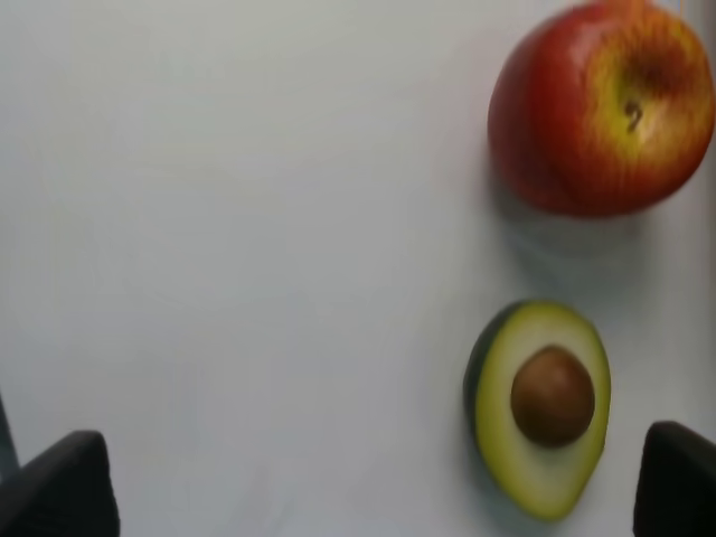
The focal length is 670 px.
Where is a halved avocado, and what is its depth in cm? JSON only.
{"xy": [542, 408], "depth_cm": 23.9}
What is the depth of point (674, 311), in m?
0.314
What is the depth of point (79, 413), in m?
0.273
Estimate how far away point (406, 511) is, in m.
0.298
